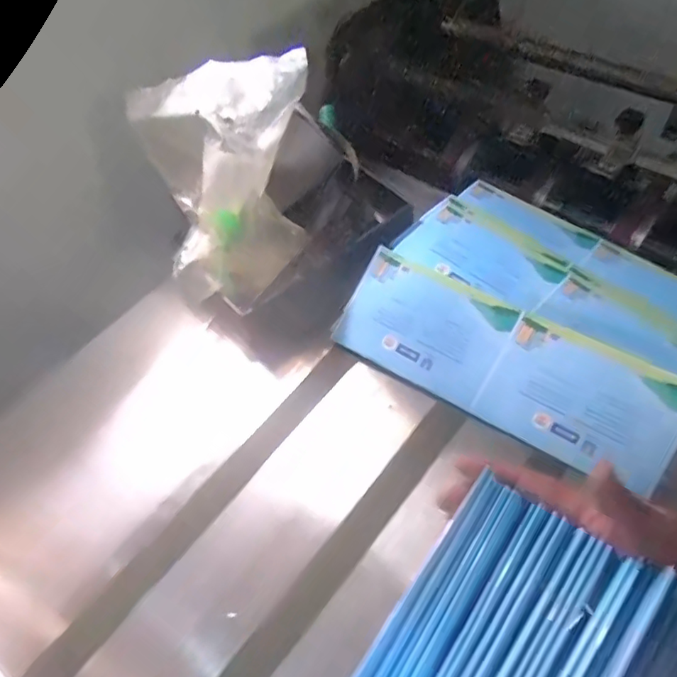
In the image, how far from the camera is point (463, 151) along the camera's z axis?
67.5cm

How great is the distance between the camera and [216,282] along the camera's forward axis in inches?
21.68

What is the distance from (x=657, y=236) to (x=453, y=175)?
247 mm

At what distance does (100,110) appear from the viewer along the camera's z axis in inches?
27.34

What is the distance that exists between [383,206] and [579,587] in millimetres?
431

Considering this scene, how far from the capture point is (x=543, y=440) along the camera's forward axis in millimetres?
475

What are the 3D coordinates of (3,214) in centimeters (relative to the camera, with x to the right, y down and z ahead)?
(-39.0, -14.4, 64.8)

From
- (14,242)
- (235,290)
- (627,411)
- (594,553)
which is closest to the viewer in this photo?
(594,553)

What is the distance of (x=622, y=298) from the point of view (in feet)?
1.738

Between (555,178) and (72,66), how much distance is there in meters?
0.590

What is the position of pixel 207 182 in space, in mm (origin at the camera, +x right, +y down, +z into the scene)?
(-125, -148, 530)

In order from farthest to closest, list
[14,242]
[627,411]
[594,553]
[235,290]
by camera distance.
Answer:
[14,242]
[235,290]
[627,411]
[594,553]

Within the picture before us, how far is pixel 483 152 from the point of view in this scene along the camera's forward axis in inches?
25.79

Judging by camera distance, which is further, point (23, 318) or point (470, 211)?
point (23, 318)

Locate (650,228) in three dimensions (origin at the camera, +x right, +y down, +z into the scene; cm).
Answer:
(33.6, -11.9, 59.9)

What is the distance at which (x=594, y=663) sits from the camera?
0.280m

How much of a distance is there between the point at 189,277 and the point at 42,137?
0.988ft

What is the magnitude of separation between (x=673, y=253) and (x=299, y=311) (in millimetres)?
412

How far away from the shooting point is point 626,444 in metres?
0.455

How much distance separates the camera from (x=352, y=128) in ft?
2.484

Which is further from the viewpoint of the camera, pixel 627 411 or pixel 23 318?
pixel 23 318

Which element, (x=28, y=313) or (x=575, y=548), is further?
(x=28, y=313)

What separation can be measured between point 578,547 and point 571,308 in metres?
0.260
